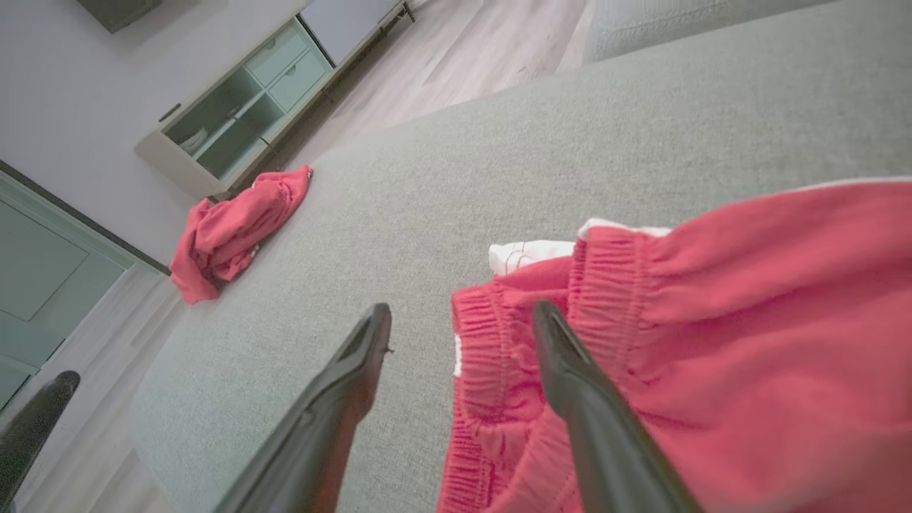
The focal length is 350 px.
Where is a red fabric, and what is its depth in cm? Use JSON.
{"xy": [229, 225], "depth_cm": 38.2}
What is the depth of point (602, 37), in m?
0.43
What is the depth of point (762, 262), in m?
0.09
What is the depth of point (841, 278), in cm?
7.7
